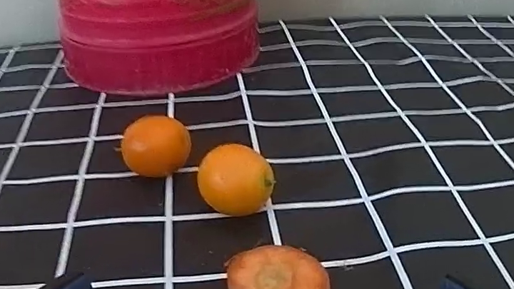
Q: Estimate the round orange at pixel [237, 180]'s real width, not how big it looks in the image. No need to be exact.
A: It measures about 3 cm.
